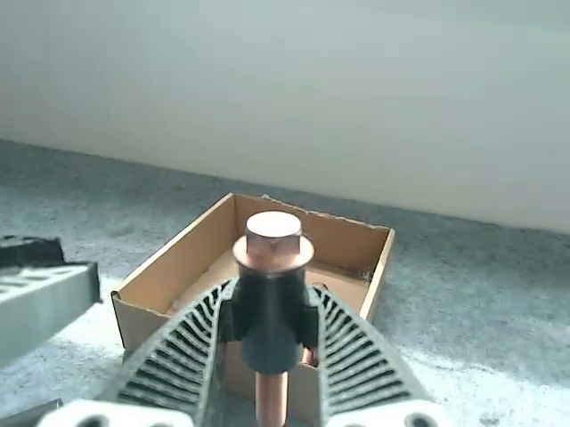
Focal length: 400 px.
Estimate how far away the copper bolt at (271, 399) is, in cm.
12.9
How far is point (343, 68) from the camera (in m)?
0.411
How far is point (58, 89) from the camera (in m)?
0.529
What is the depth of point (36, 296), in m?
0.092
